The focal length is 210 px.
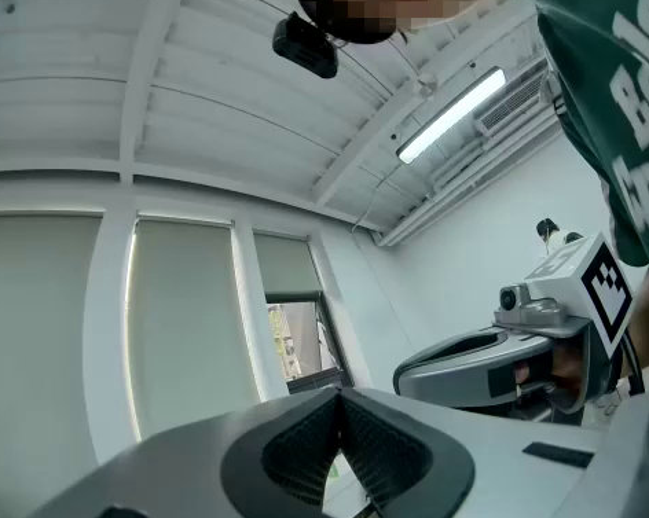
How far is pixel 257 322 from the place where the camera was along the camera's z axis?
122.0cm

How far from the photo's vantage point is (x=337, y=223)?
96.68 inches

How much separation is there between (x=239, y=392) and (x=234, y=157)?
5.514 feet

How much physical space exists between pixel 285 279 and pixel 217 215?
0.772 m

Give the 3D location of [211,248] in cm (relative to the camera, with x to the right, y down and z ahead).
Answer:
(-86.7, -9.9, 150.5)

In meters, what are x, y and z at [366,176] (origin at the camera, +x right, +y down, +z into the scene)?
(0.439, -0.892, 2.163)

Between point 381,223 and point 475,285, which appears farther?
point 381,223

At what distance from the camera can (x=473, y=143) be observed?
1.942m

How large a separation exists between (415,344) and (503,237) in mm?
1618

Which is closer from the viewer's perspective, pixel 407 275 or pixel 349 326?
pixel 349 326

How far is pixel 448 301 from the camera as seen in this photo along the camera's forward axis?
227.1cm

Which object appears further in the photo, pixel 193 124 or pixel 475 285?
pixel 475 285

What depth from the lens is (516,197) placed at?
186.4 cm

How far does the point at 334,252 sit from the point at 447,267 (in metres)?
1.463

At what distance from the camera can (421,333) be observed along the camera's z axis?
2.226 m

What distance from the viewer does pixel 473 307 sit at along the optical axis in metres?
2.052

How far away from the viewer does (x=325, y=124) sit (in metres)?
1.546

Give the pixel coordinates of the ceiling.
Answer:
(171, 61)
